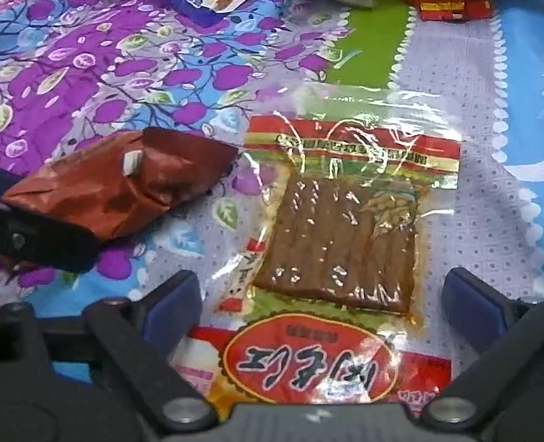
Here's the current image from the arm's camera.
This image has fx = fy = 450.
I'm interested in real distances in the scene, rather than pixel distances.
The segment joining point column 149, row 399 and point column 221, row 281 has a length of 98 mm.
As far as I can tell, point column 221, row 281 is 162 mm from the camera.
From the viewpoint of this photo, point column 11, row 144 is 243 mm away.
The camera sees point column 56, row 307 at a depth of 164 mm.
Measured point to point, point column 56, row 307 and point column 275, row 297 are 87 mm apart.
Straight-line distance, point column 467, row 99 to point column 11, row 144: 263 mm.
The distance between the lens and point column 173, row 80 is 258 mm.
Point column 275, row 297 has a depth from the camera of 155 mm.
